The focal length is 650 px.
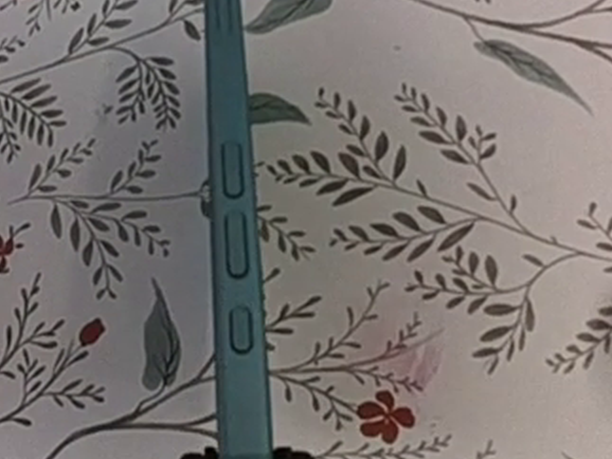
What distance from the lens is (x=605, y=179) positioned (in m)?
0.17

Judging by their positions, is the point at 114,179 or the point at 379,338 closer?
the point at 379,338

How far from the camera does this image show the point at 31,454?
0.614ft

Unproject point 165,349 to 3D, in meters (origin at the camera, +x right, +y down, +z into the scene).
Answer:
(-0.041, 0.036, 0.188)

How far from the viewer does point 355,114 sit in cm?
19.4

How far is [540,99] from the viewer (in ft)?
0.60

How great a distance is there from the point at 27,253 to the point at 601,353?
18.1 cm

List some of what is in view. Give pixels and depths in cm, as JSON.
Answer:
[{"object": "light blue phone", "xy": [234, 220], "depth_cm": 10.5}]

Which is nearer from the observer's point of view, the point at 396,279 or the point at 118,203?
the point at 396,279

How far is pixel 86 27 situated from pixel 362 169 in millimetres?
119

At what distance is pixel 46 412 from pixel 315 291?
9.4 centimetres

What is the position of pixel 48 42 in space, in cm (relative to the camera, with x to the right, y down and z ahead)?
(-9.8, -7.0, 22.5)

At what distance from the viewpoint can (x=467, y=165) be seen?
0.18 m

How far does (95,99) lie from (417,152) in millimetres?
112

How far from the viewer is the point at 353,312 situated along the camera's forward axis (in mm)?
180

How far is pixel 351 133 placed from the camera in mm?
193

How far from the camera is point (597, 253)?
17.1 centimetres

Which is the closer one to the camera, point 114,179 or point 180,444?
point 180,444
